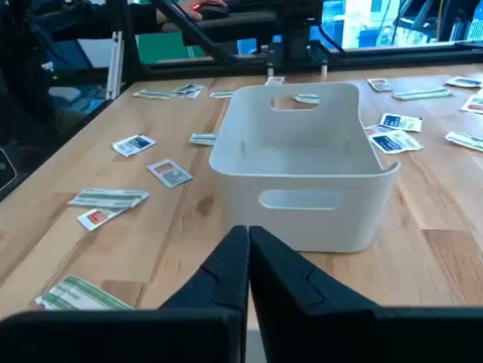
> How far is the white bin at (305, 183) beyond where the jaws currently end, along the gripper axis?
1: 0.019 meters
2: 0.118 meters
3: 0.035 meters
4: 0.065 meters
2
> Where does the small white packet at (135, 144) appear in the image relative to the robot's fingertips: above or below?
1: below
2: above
2
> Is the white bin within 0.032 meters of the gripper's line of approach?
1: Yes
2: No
2
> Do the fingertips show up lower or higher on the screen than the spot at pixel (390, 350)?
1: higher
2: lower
1
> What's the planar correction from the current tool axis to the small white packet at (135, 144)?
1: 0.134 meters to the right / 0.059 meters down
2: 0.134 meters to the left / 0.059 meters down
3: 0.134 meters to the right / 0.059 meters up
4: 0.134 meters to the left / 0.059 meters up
2
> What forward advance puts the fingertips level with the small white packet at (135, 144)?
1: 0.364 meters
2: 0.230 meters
1
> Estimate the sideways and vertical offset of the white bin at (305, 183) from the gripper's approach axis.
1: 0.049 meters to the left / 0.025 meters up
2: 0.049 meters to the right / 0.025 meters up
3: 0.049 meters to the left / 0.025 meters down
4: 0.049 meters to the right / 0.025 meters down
4
